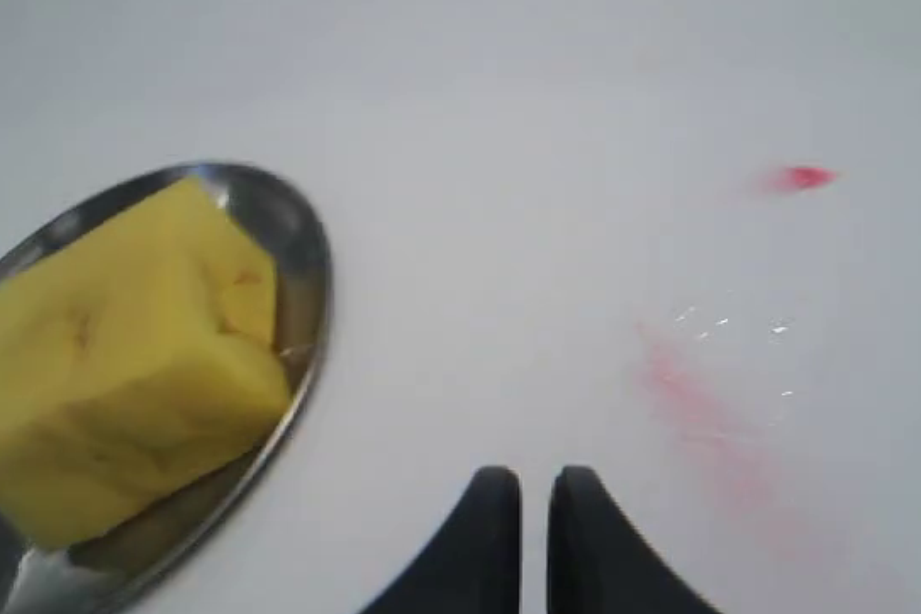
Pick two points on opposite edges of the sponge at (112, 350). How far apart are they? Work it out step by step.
Actual size ≈ 11.8 cm
Edges: (56, 253), (187, 481)
Apparent size = √((187 − 56)² + (481 − 253)²) = 263 px
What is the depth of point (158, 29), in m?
0.604
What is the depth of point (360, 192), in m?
0.435
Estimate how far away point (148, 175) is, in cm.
48.7
